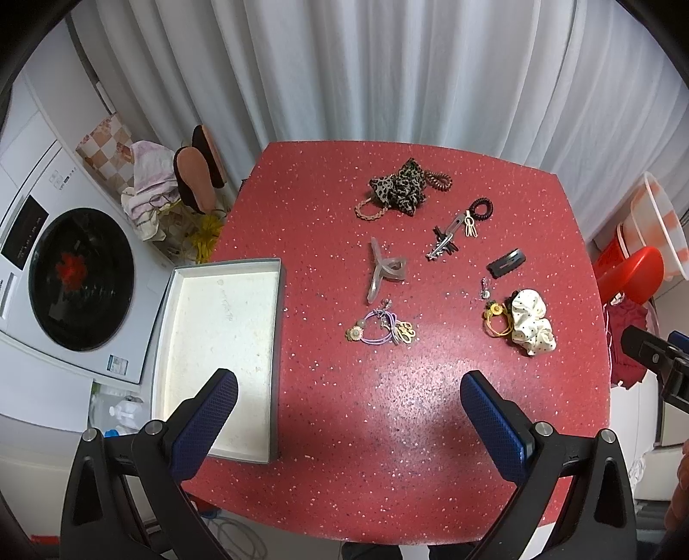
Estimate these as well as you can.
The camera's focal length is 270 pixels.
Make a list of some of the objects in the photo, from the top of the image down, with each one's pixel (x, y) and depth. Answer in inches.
1. brown slipper: [202, 140]; 24.9 in
2. brown slipper: [191, 169]; 23.2 in
3. leopard print scrunchie: [402, 191]; 16.6 in
4. black hair clip: [506, 264]; 15.0 in
5. clear plastic hair clip: [390, 268]; 14.8 in
6. yellow hair tie: [495, 308]; 13.9 in
7. white rectangular tray: [227, 315]; 15.2 in
8. white scrunchie: [532, 331]; 11.7 in
9. purple hair tie: [403, 331]; 14.1 in

